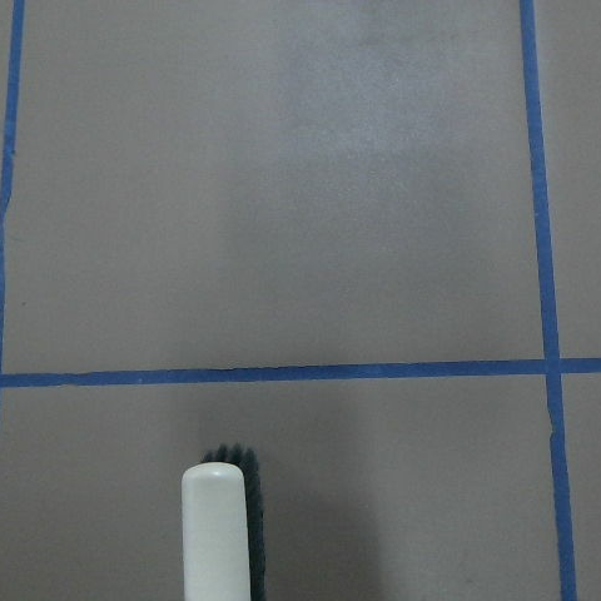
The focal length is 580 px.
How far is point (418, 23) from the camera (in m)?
0.433
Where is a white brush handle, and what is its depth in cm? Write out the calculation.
Pixel: (213, 491)
Opposite edges: (183, 533), (247, 530)
Apparent span = sqrt((247 - 183)**2 + (533 - 530)**2) = 64 px
Physical span ~ 3.8 cm
Distance = focal length * physical span / apparent span = 580 * 3.8 / 64 = 34.4 cm
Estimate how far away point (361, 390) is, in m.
0.401
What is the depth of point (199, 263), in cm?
42.5
